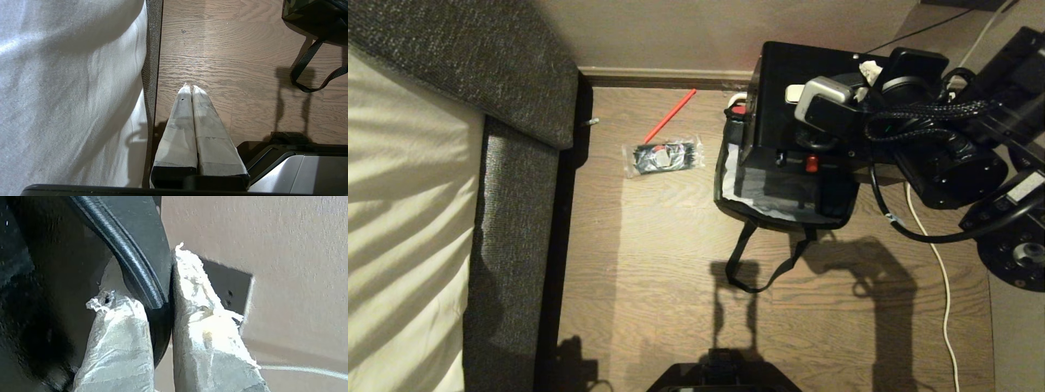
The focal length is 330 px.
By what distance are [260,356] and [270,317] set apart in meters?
0.075

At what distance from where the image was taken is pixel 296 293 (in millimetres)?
395

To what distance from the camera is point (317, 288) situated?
38.2 centimetres

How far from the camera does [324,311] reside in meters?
0.397

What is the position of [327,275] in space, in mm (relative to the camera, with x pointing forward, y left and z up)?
(369, -160, 20)

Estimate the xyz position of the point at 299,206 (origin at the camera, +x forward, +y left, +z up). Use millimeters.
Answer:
(335, -122, 86)

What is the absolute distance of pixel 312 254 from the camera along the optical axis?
361 mm

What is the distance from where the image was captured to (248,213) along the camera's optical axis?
0.357 m

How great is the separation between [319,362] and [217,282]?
0.163 m

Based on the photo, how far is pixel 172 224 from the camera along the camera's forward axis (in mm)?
396

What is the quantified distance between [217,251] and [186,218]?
0.055 m

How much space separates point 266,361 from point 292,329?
0.072 m

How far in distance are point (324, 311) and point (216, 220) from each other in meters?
0.160

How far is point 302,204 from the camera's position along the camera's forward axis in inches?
13.11

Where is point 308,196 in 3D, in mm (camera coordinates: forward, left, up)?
(327, -126, 94)

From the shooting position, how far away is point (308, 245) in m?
0.356

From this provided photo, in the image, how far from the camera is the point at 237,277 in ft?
1.344

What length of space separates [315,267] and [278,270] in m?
0.038
